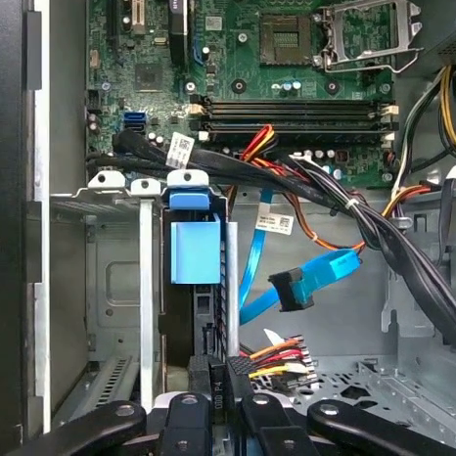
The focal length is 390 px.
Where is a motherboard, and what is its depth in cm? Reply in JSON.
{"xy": [274, 44], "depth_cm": 31.0}
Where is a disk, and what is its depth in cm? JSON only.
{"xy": [196, 251], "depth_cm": 16.5}
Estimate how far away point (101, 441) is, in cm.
9.2
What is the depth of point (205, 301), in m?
0.170
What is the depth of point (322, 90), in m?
0.311
